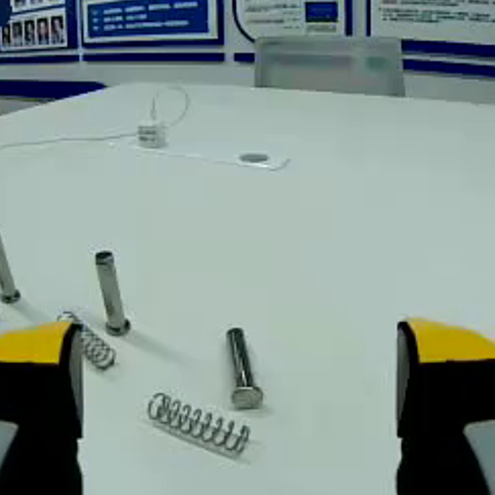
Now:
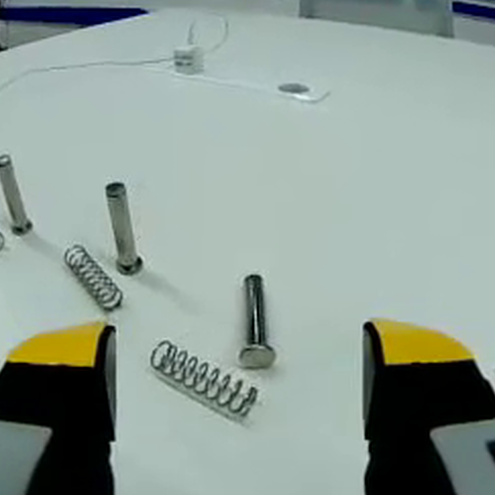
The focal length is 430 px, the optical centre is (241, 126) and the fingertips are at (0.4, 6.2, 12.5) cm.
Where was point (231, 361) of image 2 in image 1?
[222, 405]
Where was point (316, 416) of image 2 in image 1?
[308, 452]
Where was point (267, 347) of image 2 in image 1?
[255, 388]
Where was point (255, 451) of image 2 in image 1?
[251, 487]
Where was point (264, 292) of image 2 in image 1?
[246, 343]
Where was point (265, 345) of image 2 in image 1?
[253, 386]
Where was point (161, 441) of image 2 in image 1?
[161, 483]
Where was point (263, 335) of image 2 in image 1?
[250, 380]
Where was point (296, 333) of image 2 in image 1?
[282, 376]
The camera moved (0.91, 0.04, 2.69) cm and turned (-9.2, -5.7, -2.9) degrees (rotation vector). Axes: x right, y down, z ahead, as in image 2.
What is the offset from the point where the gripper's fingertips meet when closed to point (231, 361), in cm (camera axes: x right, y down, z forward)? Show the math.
Same point in image 1: (222, 405)
Lens distortion: too large to triangulate
Estimated depth ≈ 18.6 cm
Right of the camera ≈ -0.5 cm
Down from the camera ≈ 11.4 cm
From the fingertips = (right, down, depth) - fingertips = (-0.5, 11.4, 18.6) - (0.4, 6.2, 12.5) = (-0.9, 5.2, 6.1) cm
Would closing now pinch that exact spot? no
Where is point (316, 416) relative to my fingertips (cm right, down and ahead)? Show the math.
Same point in image 1: (308, 452)
Lens distortion: too large to triangulate
Estimated depth ≈ 15.5 cm
Right of the camera ≈ 3.3 cm
Down from the camera ≈ 12.7 cm
From the fingertips = (right, down, depth) - fingertips = (3.3, 12.7, 15.5) - (0.4, 6.2, 12.5) = (2.9, 6.5, 3.0) cm
Would closing now pinch that exact spot? no
